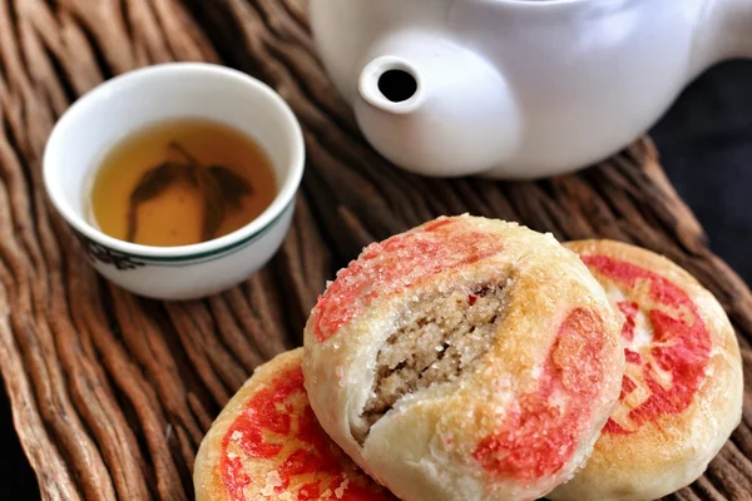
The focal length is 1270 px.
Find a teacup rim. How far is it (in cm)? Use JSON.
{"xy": [198, 247], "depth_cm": 30.3}
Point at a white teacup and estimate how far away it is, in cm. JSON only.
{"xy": [147, 110], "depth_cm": 34.0}
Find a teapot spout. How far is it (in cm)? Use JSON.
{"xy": [435, 105], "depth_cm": 29.5}
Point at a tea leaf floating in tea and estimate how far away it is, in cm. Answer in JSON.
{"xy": [198, 177], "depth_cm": 34.2}
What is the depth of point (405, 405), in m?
0.260
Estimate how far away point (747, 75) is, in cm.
42.5
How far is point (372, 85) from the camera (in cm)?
29.3
